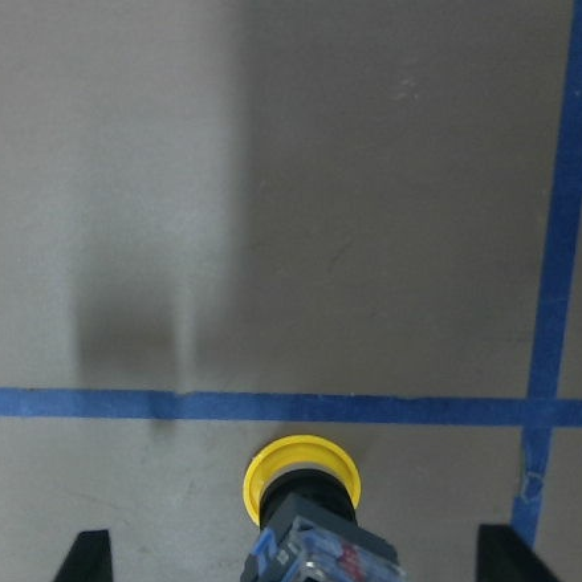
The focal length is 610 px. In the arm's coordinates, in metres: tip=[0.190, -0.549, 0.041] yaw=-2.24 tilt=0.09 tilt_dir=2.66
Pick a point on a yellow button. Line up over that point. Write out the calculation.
Yellow button: pixel (313, 532)
Going straight down, the gripper lands at: (289, 541)
Offset right in the image ~ 0.005 m
Offset up in the image ~ 0.008 m
Image right, in the arm's axes = (cos(yaw), sin(yaw)) = (cos(-2.24), sin(-2.24)) = (-0.620, -0.784)
Image up, in the arm's axes = (-sin(yaw), cos(yaw)) = (0.784, -0.620)
Move = offset right * image right + offset up * image up = 0.005 * (-0.620, -0.784) + 0.008 * (0.784, -0.620) = (0.003, -0.009) m
Goal = tip + move = (0.190, -0.549) + (0.003, -0.009) = (0.193, -0.558) m
Length of the move = sqrt(0.003**2 + (-0.009)**2) = 0.009 m
Lined up before moving (within 0.02 m)? 0.009 < 0.02, so yes
